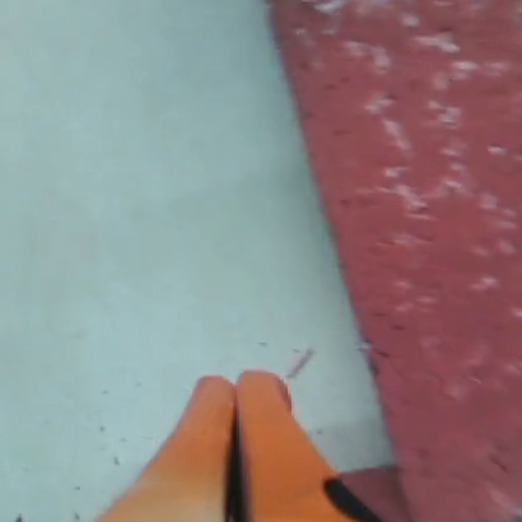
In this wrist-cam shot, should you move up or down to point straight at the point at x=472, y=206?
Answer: Up
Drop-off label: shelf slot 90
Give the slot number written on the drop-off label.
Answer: Slot 90
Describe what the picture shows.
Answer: A close, blurry view shows two gripper fingers at the bottom, over a pale surface with small dark bits, beside a dark red area with whitish specks.
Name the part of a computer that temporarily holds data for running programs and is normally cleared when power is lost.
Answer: RAM
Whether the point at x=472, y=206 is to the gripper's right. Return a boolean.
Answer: True
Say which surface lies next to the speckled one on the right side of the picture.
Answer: A smooth, pale greenish surface lies next to the speckled red one.
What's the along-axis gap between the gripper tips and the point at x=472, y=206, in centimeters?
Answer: 4.0 cm
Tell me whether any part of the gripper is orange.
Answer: Yes, the gripper's fingers are orange.
